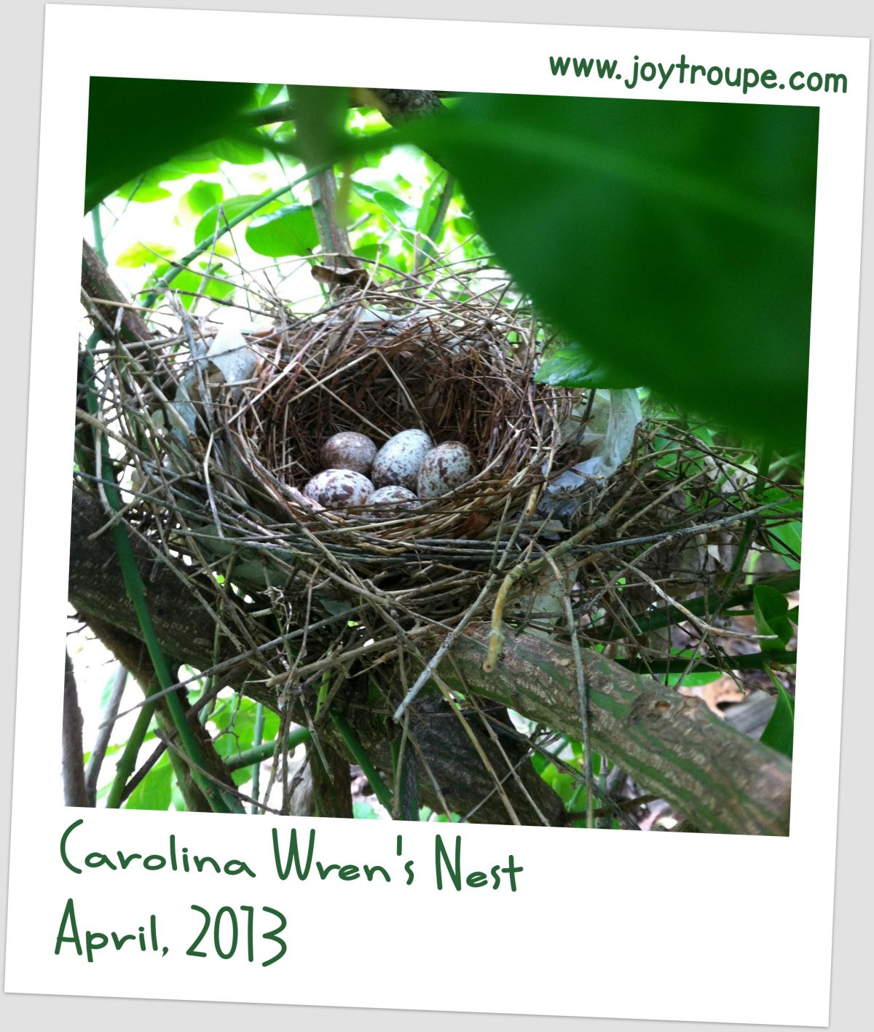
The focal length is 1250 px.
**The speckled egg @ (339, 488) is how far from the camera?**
Somewhere near 39.7 centimetres.

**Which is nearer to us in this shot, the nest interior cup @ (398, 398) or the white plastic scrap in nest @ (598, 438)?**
The white plastic scrap in nest, it seems.

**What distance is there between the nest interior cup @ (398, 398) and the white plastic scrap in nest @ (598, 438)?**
Close to 11.9 centimetres.

